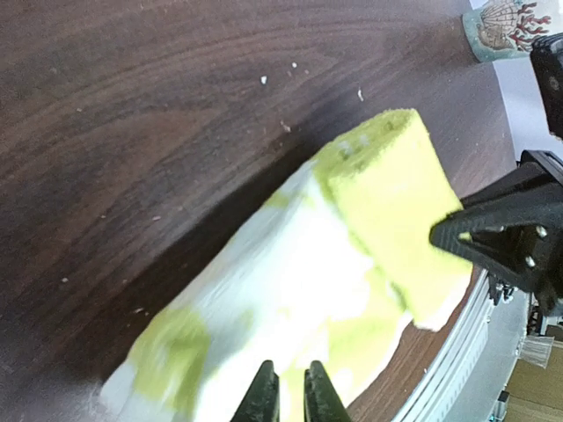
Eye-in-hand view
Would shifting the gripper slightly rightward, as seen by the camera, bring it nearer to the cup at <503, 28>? yes
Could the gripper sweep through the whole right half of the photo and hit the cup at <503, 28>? yes
